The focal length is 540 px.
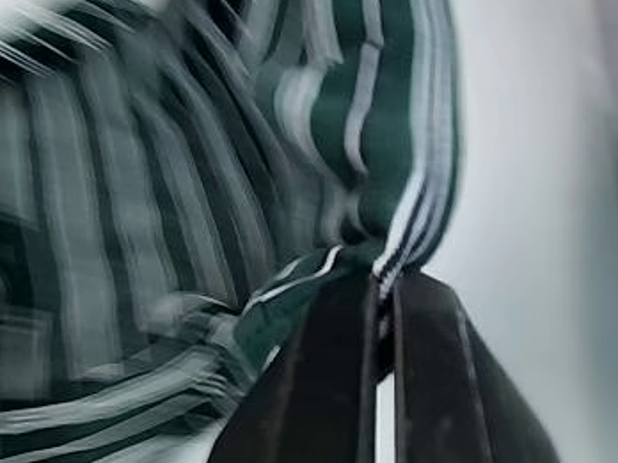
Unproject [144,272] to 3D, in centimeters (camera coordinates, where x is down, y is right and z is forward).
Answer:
(1.8, -7.2, 24.7)

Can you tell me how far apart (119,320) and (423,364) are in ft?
0.66

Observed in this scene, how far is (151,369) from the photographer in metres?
0.23

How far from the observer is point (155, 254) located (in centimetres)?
24.8

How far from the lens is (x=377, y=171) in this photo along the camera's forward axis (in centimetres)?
9.7

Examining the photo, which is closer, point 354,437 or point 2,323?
point 354,437

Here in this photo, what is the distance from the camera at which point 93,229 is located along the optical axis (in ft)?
0.83

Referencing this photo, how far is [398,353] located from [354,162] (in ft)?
0.15

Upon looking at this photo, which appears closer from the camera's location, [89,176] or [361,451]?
[361,451]

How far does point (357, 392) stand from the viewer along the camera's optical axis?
0.06m

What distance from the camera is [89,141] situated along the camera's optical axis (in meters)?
0.26

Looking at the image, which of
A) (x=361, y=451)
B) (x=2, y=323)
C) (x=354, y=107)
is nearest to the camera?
(x=361, y=451)

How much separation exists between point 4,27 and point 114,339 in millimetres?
170

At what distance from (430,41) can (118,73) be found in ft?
0.68

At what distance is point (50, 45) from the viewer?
27.4 centimetres

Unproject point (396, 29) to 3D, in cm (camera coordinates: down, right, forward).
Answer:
(-4.0, 1.8, 10.5)

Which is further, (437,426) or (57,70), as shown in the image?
(57,70)

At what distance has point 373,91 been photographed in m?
0.10

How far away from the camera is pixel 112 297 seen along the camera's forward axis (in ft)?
0.80

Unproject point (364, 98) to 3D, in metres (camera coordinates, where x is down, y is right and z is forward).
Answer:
(-0.026, 0.011, 0.105)

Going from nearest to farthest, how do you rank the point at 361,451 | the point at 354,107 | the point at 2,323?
the point at 361,451 → the point at 354,107 → the point at 2,323

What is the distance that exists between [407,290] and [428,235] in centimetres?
1.6
